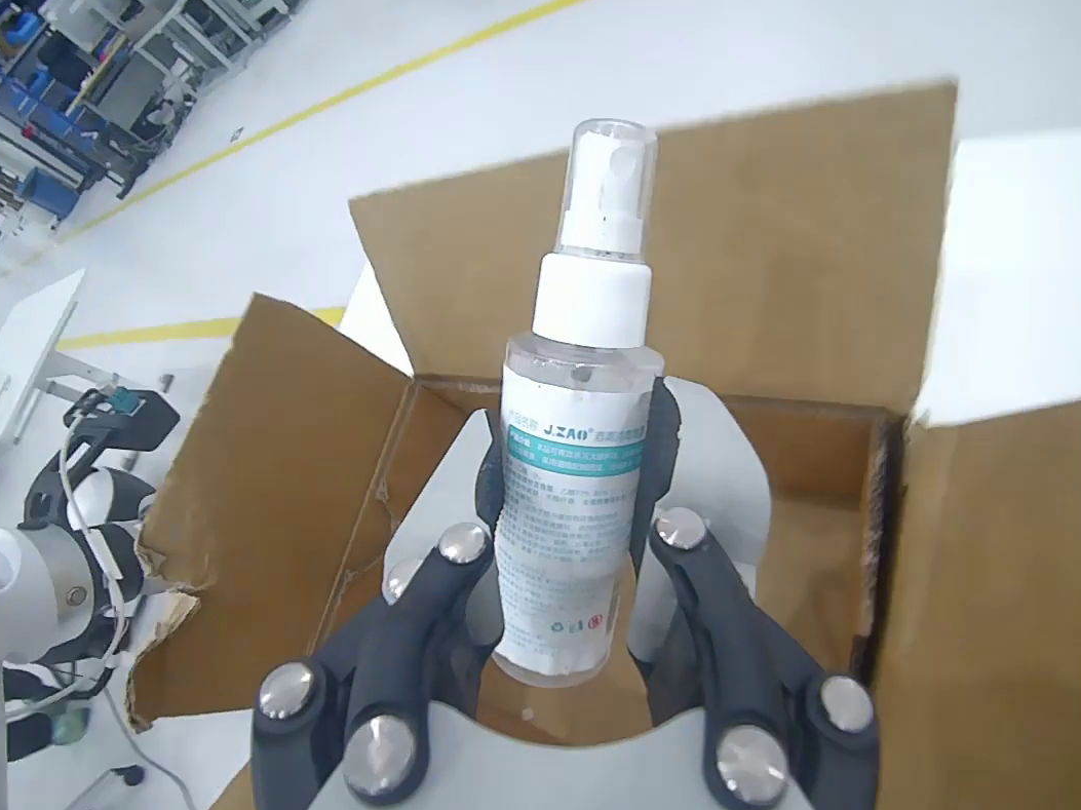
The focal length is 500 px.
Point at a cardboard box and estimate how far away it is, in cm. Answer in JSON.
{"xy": [1064, 634], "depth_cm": 12.3}
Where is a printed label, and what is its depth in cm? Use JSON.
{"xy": [571, 447], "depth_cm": 11.3}
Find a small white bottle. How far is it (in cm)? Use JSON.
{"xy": [576, 383], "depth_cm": 10.8}
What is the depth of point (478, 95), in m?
1.949
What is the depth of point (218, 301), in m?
2.383
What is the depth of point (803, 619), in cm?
32.0
